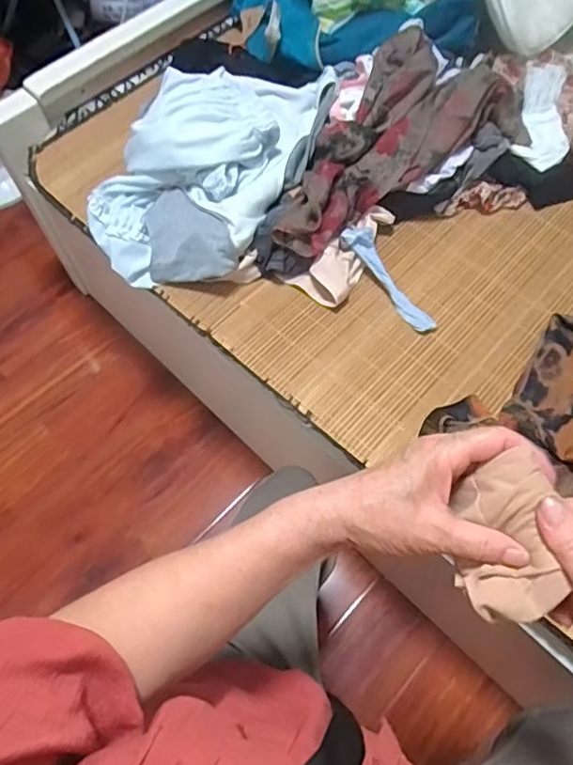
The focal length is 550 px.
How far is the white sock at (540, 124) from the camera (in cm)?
93.4
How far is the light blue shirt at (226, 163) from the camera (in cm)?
84.4
